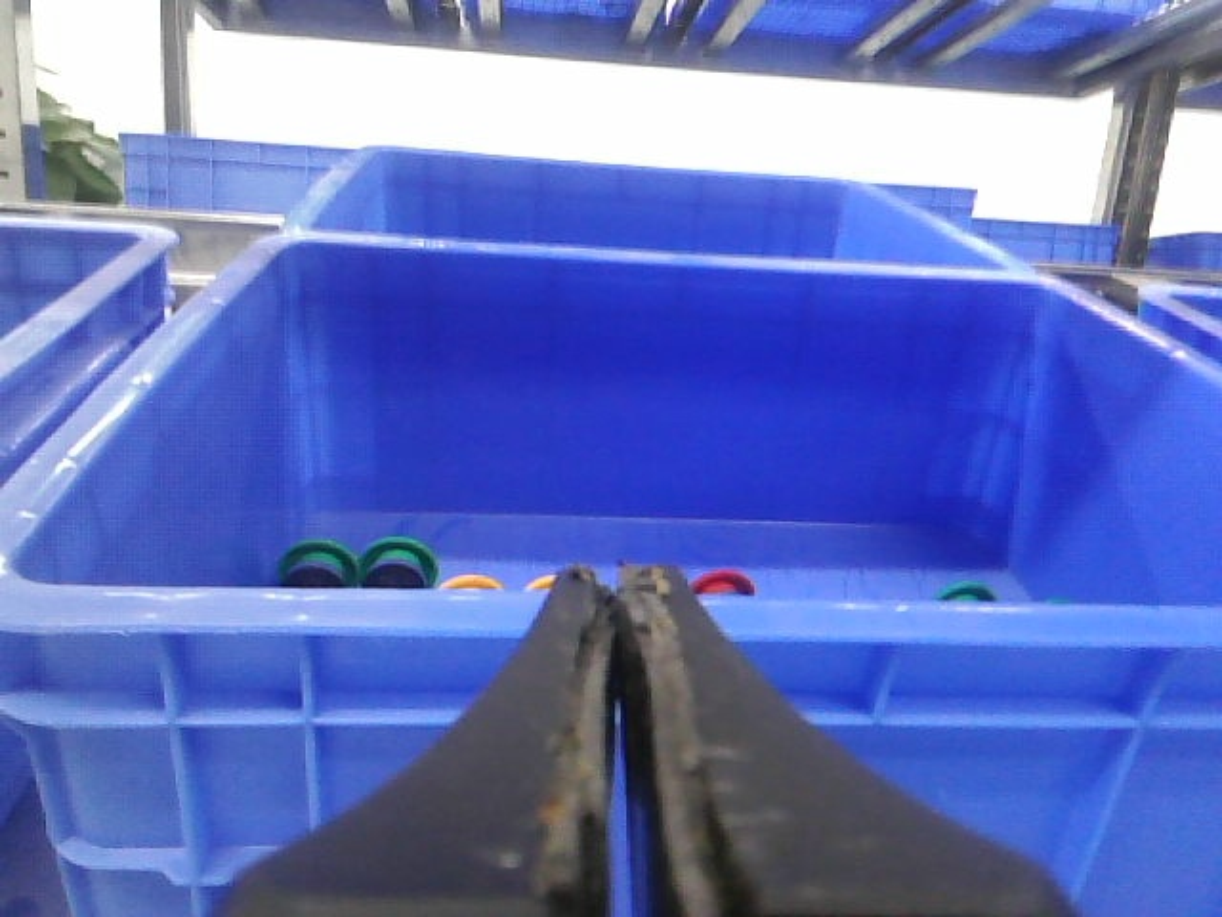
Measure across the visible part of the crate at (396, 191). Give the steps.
True size ≈ 43.1 cm
Edges: (314, 187), (948, 225)
Size in the image = √((948 - 314)² + (225 - 187)²) = 635 px
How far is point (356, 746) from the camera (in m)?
0.222
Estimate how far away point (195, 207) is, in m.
1.390
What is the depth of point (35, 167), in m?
1.315
